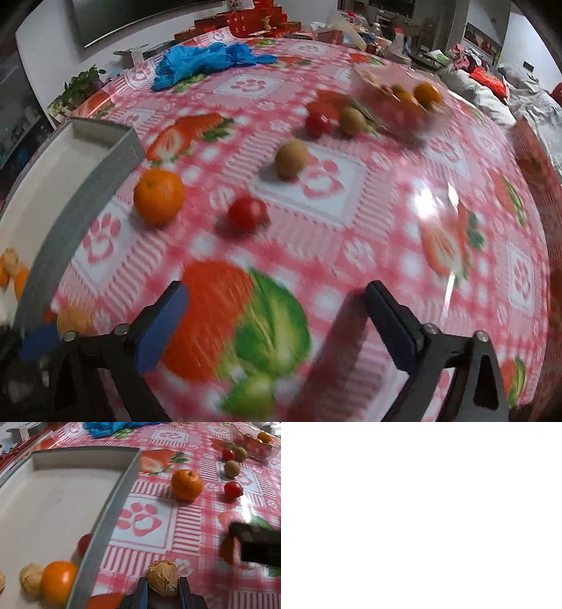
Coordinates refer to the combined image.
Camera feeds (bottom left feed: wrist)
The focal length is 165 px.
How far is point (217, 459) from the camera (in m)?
0.255
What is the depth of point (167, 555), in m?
0.146
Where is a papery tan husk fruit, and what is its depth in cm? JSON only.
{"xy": [162, 577], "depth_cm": 10.8}
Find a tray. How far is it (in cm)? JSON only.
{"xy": [114, 496], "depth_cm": 13.4}
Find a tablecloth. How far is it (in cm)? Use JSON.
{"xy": [188, 522], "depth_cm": 16.8}
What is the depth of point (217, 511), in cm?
18.0
